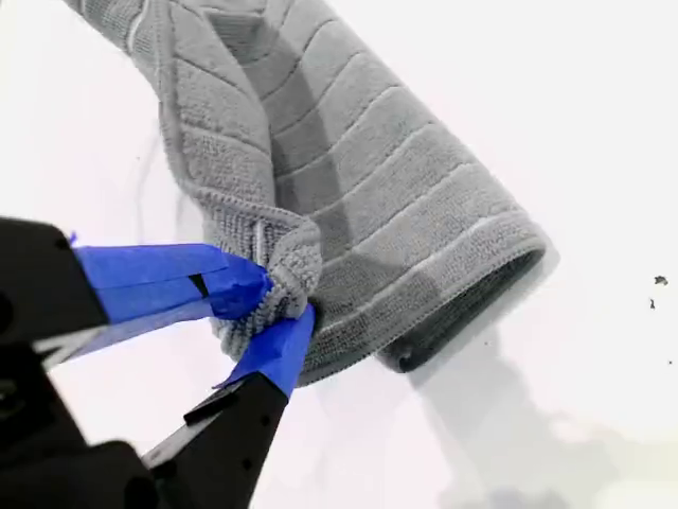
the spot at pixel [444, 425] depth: 214mm
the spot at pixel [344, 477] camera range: 247mm
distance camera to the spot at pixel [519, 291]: 194mm
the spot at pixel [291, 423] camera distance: 269mm
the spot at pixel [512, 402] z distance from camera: 195mm
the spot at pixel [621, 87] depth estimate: 172mm
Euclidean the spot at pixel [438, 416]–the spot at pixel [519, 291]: 68mm
